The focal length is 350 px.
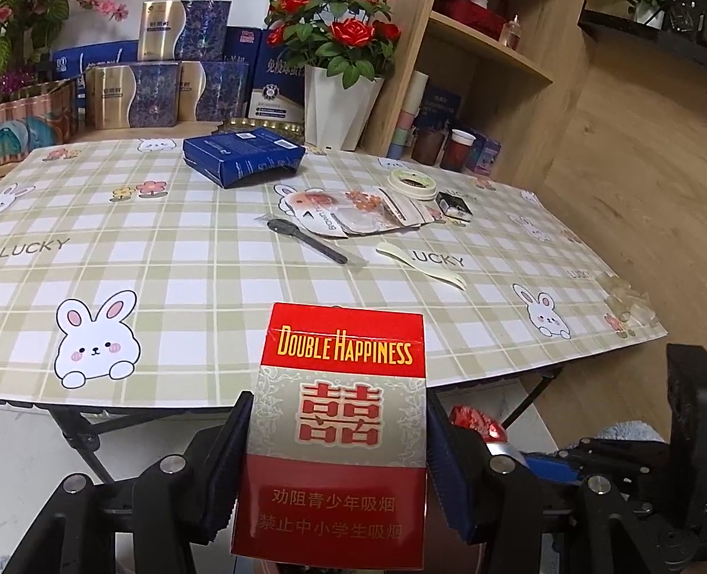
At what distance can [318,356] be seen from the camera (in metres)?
0.114

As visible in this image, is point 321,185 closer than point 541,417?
Yes

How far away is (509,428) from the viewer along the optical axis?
2.792 ft

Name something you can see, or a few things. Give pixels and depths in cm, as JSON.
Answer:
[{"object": "glossy red cigarette pack", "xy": [338, 429], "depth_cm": 10.0}]

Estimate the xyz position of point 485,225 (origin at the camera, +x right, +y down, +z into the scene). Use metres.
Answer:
(0.230, -0.108, 0.578)

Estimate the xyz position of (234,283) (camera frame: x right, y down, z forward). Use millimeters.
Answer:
(-105, -3, 300)

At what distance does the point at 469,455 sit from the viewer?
3.13 inches

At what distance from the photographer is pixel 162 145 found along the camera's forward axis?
0.521 meters

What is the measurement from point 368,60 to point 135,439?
92.0 centimetres

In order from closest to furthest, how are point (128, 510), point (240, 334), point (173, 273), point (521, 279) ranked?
point (128, 510), point (240, 334), point (173, 273), point (521, 279)

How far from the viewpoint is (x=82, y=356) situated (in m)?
0.195

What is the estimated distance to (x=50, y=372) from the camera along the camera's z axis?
175 millimetres

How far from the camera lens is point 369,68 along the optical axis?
578mm

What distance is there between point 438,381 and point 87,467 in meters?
0.698

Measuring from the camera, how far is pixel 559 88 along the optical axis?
0.732 m

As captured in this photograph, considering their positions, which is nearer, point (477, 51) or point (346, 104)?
point (346, 104)

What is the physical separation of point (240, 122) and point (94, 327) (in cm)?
74.2

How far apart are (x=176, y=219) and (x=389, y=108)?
55.6 cm
